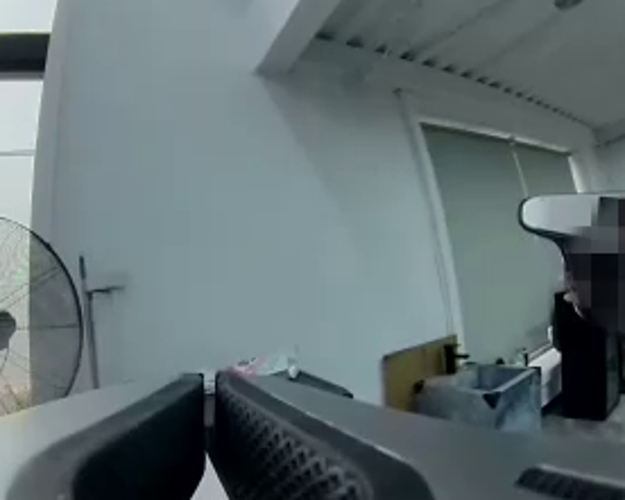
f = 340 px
Depth reading at the point at column 392, row 281 (feet)? No need to be exact.
The point at column 392, row 281 sits about 7 feet away.

Depth reading at the point at column 440, row 197 (feet)? No need to be exact.
The point at column 440, row 197 sits about 9 feet away.

Depth reading at the point at column 485, row 231 (feet)? No need to be exact.
The point at column 485, row 231 sits about 10 feet away.

Depth reading at the point at column 322, row 220 (feet)? No need to be exact.
The point at column 322, row 220 sits about 7 feet away.

Depth reading at the point at column 354, row 12 (feet)? No need to be exact.
The point at column 354, row 12 sits about 6 feet away.

Depth reading at the point at column 386, row 102 (feet)? No need to be exact.
The point at column 386, row 102 sits about 8 feet away.

how about the point at column 141, row 59, is it farther than 3 feet from the camera
Yes or no?
Yes.

Any idea how far the point at column 354, row 12 is from the point at column 141, row 59 (feet)? No need to be exact.
About 5 feet, straight-line.

